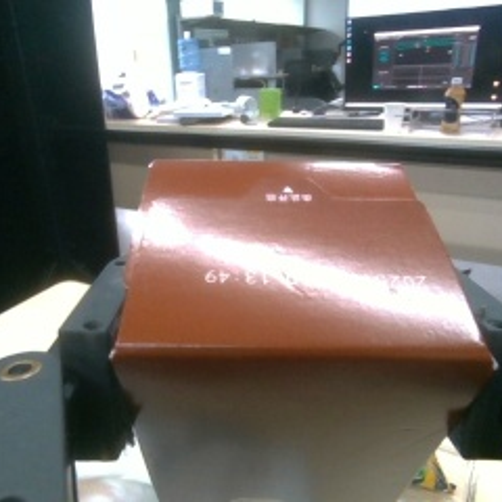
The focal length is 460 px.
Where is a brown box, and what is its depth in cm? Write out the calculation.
Pixel: (293, 283)
Edges: (118, 330), (480, 330)
Size in the image = 480 - 118 = 362 px
Actual size ~ 5.5 cm
Depth = focal length * actual size / size in the image = 460 * 5.5 / 362 = 7.0 cm
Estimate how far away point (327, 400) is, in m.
0.073
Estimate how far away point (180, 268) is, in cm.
7.8
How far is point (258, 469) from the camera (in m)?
0.091
